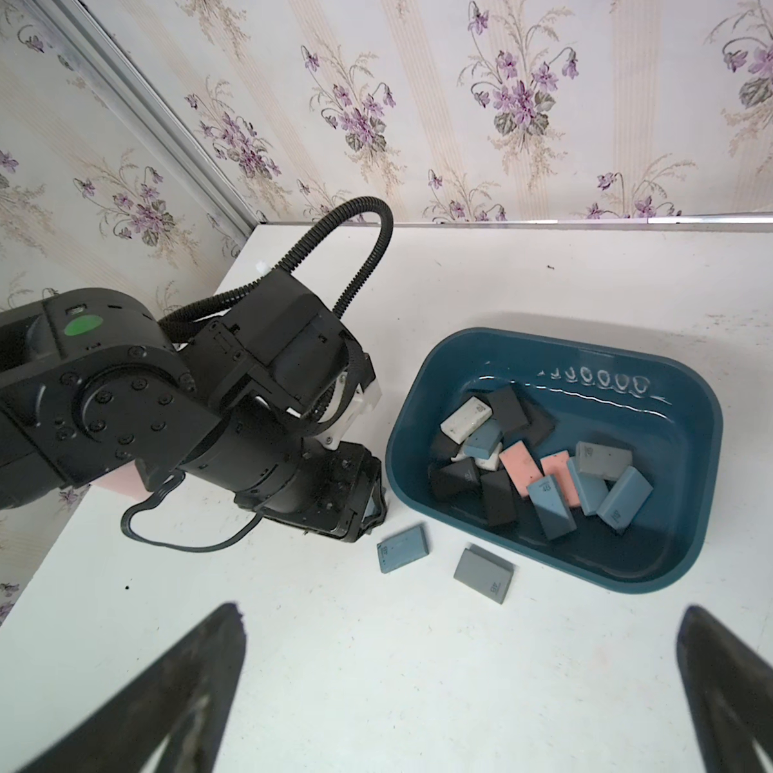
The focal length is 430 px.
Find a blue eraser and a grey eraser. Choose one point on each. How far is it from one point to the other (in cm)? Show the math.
Blue eraser: at (617, 511), depth ≈ 33.5 cm
Grey eraser: at (484, 570), depth ≈ 35.8 cm
Difference in the image plane ≈ 11.4 cm
Depth difference = 35.8 - 33.5 = 2.3 cm
Total distance = √(difference in the image plane² + depth difference²) = √(11.4² + 2.3²) = 11.6 cm
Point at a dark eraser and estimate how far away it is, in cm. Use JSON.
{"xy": [496, 484], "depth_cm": 38.5}
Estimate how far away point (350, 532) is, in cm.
33.0
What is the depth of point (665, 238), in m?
0.464
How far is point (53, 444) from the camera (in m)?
0.184
